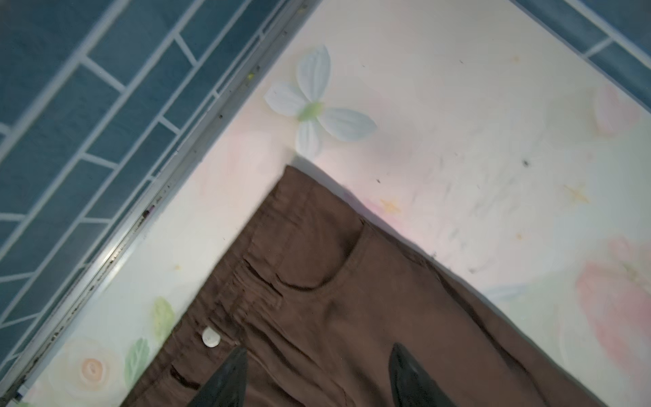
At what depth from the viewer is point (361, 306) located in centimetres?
22.9

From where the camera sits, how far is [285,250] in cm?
22.9

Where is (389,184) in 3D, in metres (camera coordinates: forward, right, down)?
(0.243, 0.077, -0.035)

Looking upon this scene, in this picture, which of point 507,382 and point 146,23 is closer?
point 146,23

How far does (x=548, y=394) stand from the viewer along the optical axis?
9.33 inches

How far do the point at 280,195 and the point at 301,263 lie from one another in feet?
0.219

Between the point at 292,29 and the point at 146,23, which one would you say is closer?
the point at 146,23

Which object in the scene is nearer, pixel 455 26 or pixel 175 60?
pixel 175 60

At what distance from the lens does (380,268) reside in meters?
0.228

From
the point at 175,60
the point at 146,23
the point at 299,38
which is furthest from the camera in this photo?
the point at 299,38

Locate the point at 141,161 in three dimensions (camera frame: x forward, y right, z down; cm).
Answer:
(25.2, -19.5, -6.1)

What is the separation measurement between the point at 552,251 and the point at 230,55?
0.412 meters

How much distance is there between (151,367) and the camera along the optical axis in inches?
8.82

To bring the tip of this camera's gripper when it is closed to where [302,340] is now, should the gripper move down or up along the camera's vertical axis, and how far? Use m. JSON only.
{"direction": "down", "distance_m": 0.058}

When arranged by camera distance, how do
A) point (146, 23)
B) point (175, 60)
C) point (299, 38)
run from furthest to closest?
point (299, 38) → point (175, 60) → point (146, 23)

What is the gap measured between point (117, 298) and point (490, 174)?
41.0cm

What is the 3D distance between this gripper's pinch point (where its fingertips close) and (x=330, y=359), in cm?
15.1

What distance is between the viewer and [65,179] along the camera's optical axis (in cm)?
19.7

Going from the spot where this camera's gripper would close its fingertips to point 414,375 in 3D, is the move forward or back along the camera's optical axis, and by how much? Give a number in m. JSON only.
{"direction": "back", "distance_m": 0.022}

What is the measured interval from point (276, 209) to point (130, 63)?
161mm

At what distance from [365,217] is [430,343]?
0.138 metres

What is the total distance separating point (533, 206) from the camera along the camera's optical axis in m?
0.247

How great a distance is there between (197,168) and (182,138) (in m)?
0.071

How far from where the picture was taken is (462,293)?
23.7cm

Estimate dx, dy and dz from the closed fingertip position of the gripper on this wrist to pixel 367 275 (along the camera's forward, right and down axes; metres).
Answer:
(0.134, 0.050, 0.001)

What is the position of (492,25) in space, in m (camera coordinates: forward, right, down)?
(0.253, 0.194, -0.202)

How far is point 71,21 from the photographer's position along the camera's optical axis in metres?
0.144
